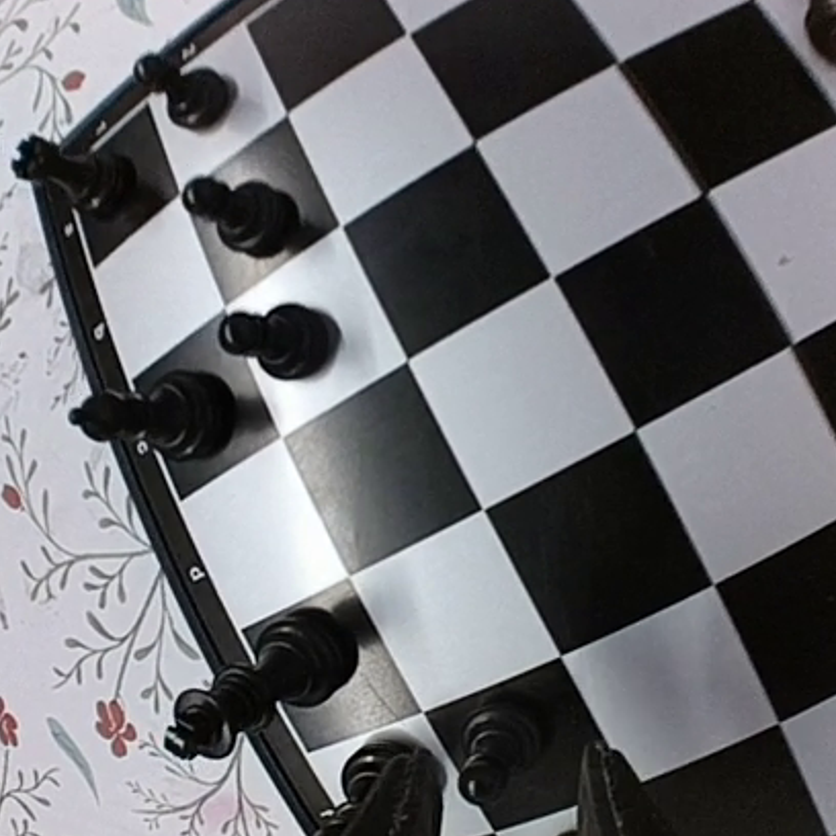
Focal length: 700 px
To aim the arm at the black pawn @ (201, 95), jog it 7cm left and 10cm up.
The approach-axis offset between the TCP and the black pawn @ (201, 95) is 9cm.
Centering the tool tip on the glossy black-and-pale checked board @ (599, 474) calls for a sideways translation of 2cm right.
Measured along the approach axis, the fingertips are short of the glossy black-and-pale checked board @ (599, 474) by 5cm.
